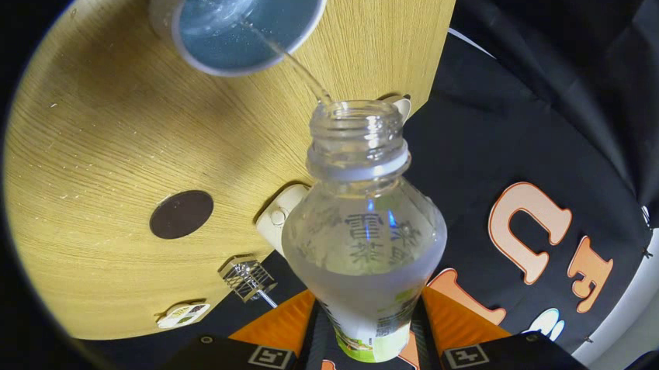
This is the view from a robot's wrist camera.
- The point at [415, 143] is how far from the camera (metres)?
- around 0.698 m
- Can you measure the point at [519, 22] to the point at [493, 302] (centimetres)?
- around 97.4 cm
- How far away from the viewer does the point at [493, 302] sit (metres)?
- around 0.529 m
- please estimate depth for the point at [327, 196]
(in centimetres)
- around 8.2 cm
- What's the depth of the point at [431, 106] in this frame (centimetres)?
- around 72.3 cm
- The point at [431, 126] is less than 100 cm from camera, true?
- yes
